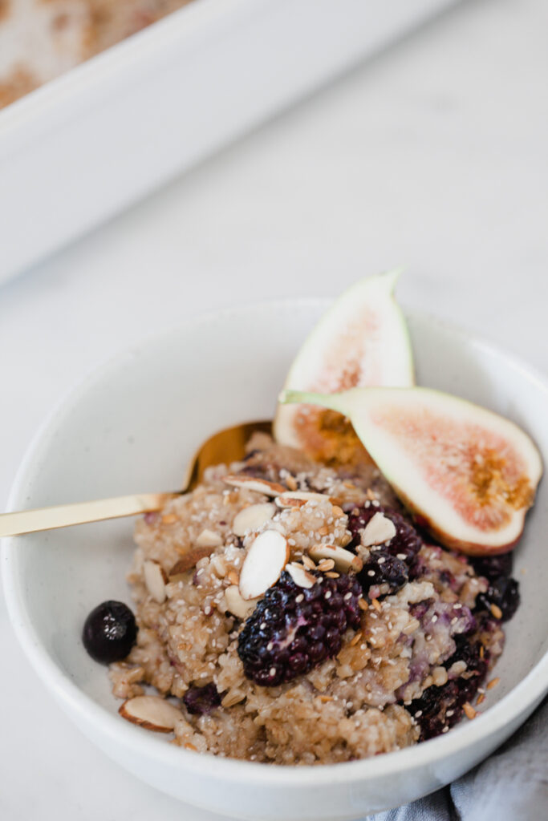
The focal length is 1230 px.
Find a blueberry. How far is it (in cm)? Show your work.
Position in the image: (109, 632)
Edge pixels: (101, 663), (118, 602)
Span in pixels = √((118 - 101)² + (663 - 602)²) = 63 px
Real span ≈ 1.4 cm
Distance = focal length · real span / span in pixels = 1230 · 1.4 / 63 = 27.3 cm
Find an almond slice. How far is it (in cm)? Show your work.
Position in the image: (263, 564)
Edge pixels: (245, 600), (278, 533)
Span in pixels = √((278 - 245)² + (600 - 533)²) = 75 px
Real span ≈ 1.5 cm
Distance = focal length · real span / span in pixels = 1230 · 1.5 / 75 = 24.6 cm
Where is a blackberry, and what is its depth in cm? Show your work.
Position in the image: (298, 628)
Edge pixels: (244, 669), (357, 582)
Span in pixels = √((357 - 244)² + (669 - 582)²) = 143 px
Real span ≈ 2.8 cm
Distance = focal length · real span / span in pixels = 1230 · 2.8 / 143 = 24.1 cm
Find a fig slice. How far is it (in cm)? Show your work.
Position in the image: (445, 462)
Edge pixels: (282, 392), (524, 518)
Span in pixels = √((524 - 282)² + (518 - 392)²) = 273 px
Real span ≈ 6.2 cm
Distance = focal length · real span / span in pixels = 1230 · 6.2 / 273 = 27.9 cm
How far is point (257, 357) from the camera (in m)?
0.305
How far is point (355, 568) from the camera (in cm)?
24.7
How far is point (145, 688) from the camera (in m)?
0.262
